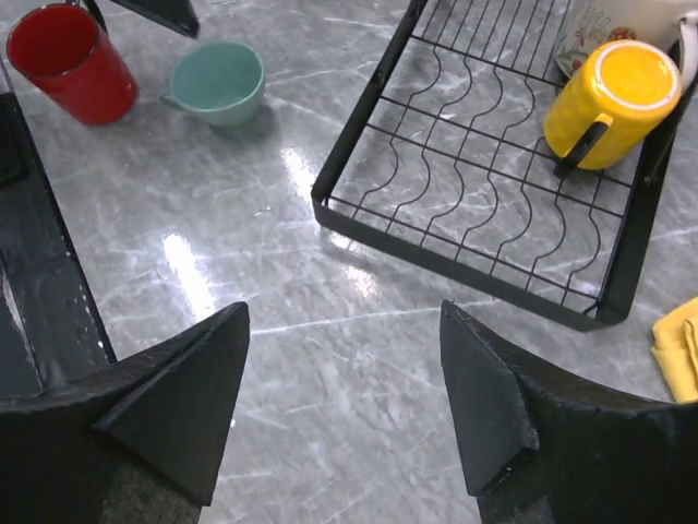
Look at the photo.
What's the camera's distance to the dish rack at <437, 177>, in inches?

Relative to the camera, the dish rack at <437, 177> sits at a depth of 17.9 inches.

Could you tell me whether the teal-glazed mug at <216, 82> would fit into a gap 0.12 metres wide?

Yes

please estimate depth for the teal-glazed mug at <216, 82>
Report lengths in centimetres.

From where the picture was taken, the teal-glazed mug at <216, 82> is about 46.7 centimetres away.

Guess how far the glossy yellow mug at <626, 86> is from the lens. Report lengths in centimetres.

The glossy yellow mug at <626, 86> is at a depth of 35.7 centimetres.

